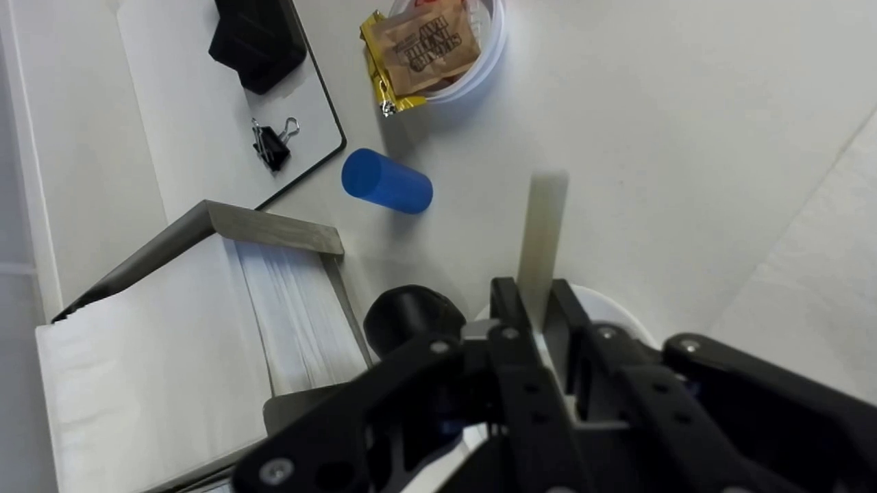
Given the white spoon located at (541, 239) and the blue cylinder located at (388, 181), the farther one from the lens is the blue cylinder.
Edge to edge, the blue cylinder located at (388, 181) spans 1 in.
